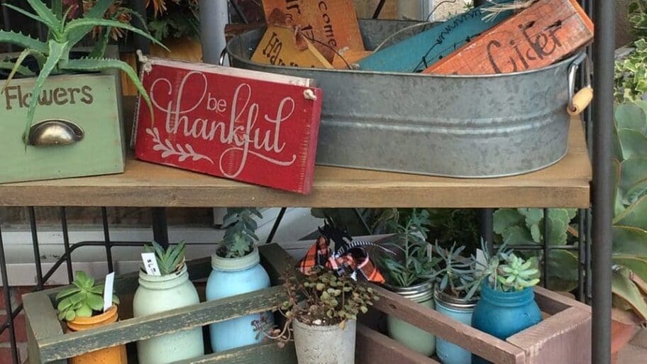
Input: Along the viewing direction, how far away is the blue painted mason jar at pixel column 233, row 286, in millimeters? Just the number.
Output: 2022
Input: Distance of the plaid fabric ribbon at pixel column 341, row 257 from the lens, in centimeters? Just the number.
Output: 198.8
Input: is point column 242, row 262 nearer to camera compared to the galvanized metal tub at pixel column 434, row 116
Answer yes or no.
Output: no
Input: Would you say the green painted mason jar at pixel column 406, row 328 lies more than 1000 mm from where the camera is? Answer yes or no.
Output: yes
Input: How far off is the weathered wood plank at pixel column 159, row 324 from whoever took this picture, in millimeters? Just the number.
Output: 1939
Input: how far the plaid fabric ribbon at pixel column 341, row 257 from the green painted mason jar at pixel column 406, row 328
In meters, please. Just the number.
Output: 0.162
